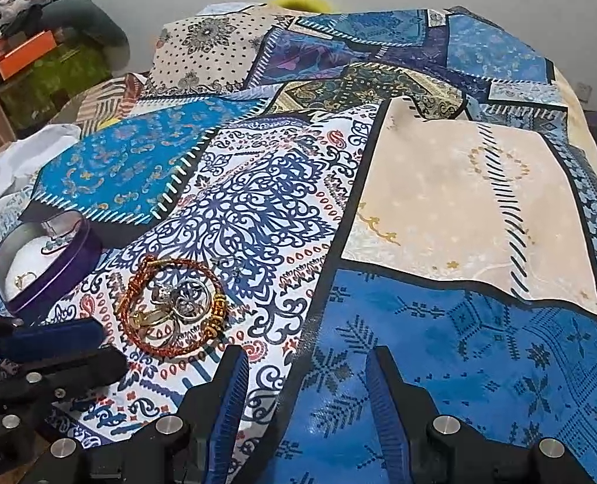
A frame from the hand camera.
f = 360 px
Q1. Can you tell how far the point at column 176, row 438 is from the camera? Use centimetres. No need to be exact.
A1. 7 centimetres

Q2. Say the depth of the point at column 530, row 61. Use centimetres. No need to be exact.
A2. 50 centimetres

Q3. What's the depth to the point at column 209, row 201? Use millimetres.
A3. 216 millimetres

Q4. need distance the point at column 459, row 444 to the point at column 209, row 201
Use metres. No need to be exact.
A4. 0.19 metres

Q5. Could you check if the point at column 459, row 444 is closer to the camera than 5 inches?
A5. Yep

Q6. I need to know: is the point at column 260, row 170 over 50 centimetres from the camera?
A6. Nope

